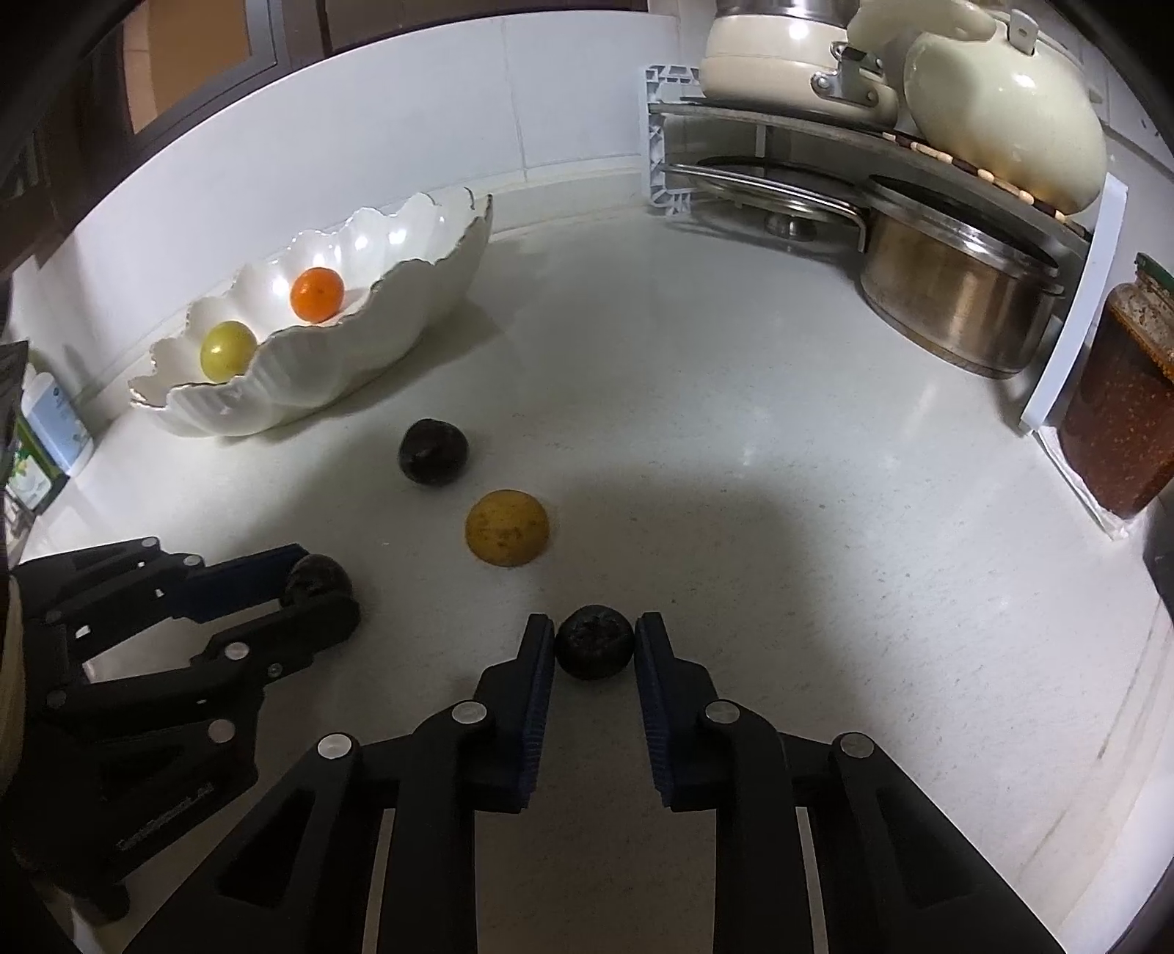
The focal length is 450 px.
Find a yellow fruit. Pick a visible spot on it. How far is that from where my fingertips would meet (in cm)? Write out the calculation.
Where the fingertips would meet: pixel (596, 629), depth ≈ 12.9 cm
Yellow fruit: pixel (507, 528), depth ≈ 14.0 cm
Forward = object depth - fingertip depth = 14.0 - 12.9 = 1.1 cm
Right of the fingertips ≈ -2.8 cm
Down from the fingertips ≈ -2.9 cm
Straight-line distance = sqrt(forward^2 + right^2 + down^2) = sqrt(1.1^2 + (-2.8)^2 + (-2.9)^2) = 4.2 cm
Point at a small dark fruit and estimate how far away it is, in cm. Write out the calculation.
Location: (596, 641)
Opposite edges: (567, 672), (622, 616)
Size in the image = sqrt((622 - 567)^2 + (672 - 616)^2) = 78 px
Real size ≈ 2.2 cm
Distance = focal length * real size / size in the image = 450 * 2.2 / 78 = 12.7 cm
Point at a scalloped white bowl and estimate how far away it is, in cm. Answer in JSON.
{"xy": [405, 266], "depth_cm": 17.0}
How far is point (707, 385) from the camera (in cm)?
20.7
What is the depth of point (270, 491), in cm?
18.9
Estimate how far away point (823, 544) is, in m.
0.148
